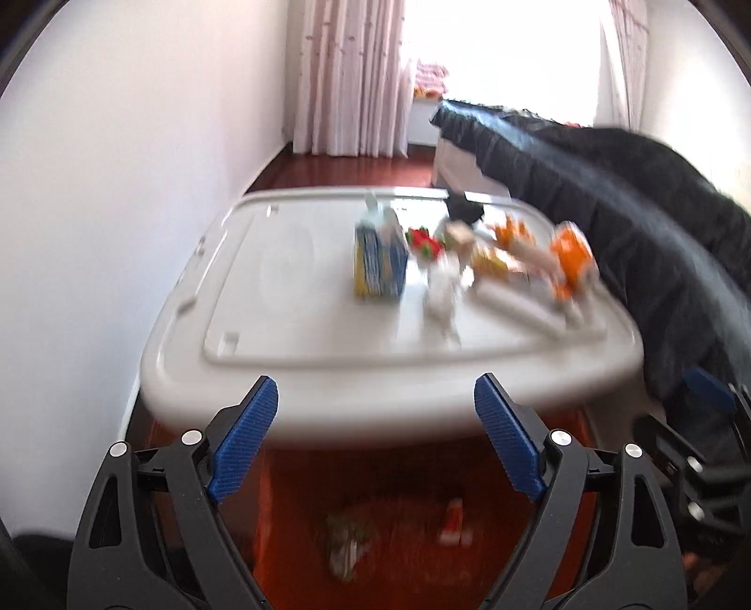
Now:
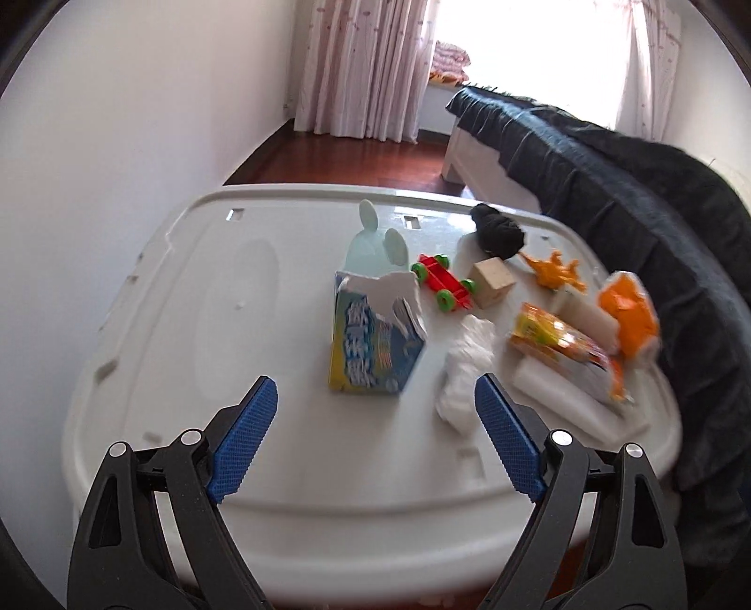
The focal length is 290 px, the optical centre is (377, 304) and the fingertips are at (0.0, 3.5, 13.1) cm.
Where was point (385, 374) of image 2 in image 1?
[389, 279]
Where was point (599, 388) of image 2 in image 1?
[546, 298]
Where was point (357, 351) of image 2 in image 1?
[371, 262]
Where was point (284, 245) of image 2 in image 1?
[314, 226]
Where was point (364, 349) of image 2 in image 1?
[375, 261]
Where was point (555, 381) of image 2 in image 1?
[508, 294]
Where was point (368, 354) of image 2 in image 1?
[378, 264]
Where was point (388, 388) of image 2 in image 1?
[391, 291]
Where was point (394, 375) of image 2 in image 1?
[394, 279]
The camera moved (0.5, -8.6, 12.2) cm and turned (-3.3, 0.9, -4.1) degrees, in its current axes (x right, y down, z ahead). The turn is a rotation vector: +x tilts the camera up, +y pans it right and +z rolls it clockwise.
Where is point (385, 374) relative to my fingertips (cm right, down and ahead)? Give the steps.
Same point in image 1: (389, 279)
Lens distortion: small
With the camera's turn undone = (389, 279) rotated by (3.3, -0.9, 4.1) degrees = (387, 263)
Parallax in y = 263 - 374 = -111 px
Pixels from centre = 263 - 304 = -41 px
Depth = (focal length · move down - pixels from centre · move ahead) / parallax = (290 · (-8.6) - (-41) · 12.2) / (-111) = (-2494 - (-500.2)) / (-111) = -1993.8 / (-111) = 18.0 cm
Right of the camera = (x - centre x) · depth / focal length = (385 - 377) · 18.0 / 290 = 0.5 cm
Down from the camera = (y - centre y) · depth / focal length = (374 - 304) · 18.0 / 290 = 4.3 cm
From the fingertips = (right, down, depth) - fingertips = (0.5, 4.3, 18.0) - (0.0, 3.5, 13.1) = (0.5, 0.8, 4.9) cm
Would closing now pinch that exact spot? no
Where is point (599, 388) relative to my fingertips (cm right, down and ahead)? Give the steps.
Same point in image 1: (546, 298)
Lens distortion: too large to triangulate
Depth by eye ≈ 18.6 cm
Right of the camera ≈ 19.0 cm
Down from the camera ≈ 7.2 cm
From the fingertips = (right, down, depth) - fingertips = (19.0, 7.2, 18.6) - (0.0, 3.5, 13.1) = (19.0, 3.7, 5.5) cm
Would closing now pinch that exact spot? no
